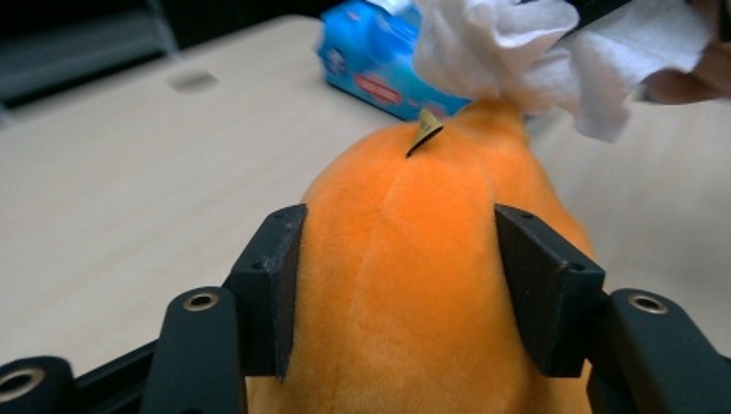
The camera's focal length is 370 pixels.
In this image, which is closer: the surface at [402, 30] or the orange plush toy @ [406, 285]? the orange plush toy @ [406, 285]
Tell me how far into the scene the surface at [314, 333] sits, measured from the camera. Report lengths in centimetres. approximately 7.9cm
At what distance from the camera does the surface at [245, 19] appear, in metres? approximately 1.392m
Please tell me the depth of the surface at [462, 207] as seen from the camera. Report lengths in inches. approximately 3.8in
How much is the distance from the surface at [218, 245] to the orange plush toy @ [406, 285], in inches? approximately 7.3in
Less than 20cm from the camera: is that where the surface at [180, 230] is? no
